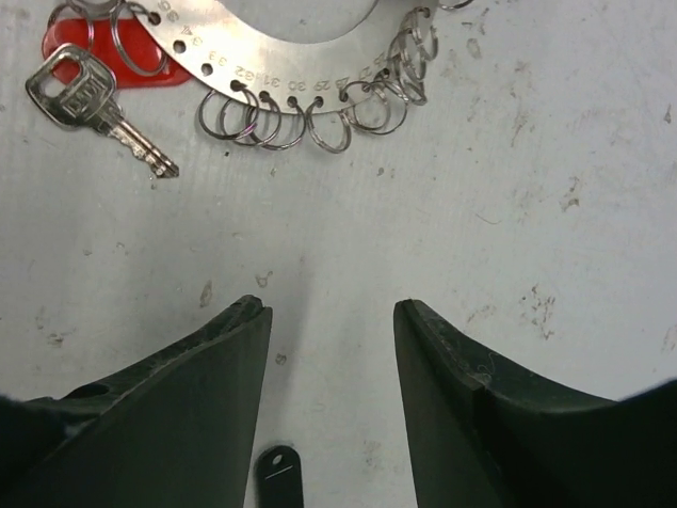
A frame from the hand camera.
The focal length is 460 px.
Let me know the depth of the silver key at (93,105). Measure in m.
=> About 0.155 metres
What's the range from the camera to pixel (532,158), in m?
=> About 0.246 metres
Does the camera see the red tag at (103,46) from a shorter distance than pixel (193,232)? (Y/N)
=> Y
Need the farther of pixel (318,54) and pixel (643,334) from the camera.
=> Pixel (643,334)
